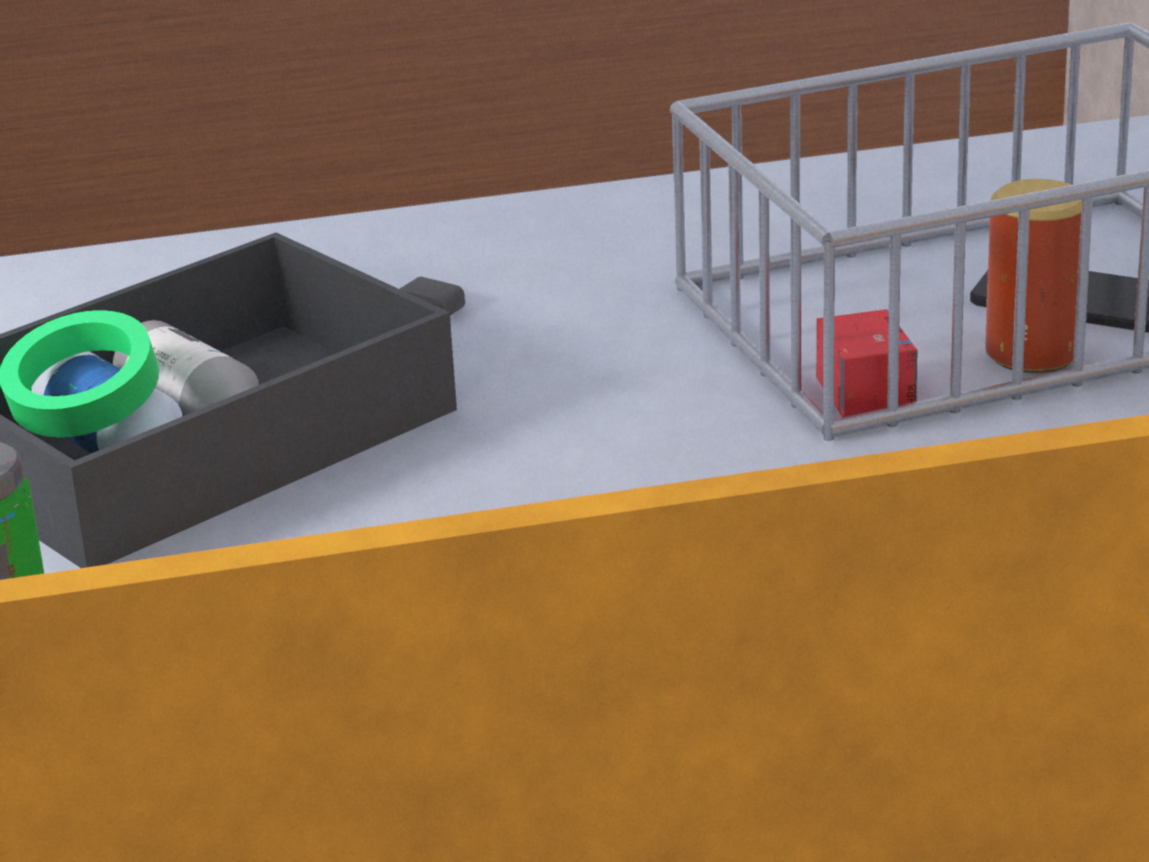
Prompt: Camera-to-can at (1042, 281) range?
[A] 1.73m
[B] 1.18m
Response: A

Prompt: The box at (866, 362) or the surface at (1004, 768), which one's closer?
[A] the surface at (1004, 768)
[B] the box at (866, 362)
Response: A

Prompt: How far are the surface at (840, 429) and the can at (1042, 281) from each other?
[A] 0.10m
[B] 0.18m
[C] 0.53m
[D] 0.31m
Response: B

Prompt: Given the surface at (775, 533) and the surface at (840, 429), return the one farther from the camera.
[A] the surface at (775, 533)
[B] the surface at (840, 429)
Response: B

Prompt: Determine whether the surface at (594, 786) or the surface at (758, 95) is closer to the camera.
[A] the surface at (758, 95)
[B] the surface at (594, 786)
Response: B

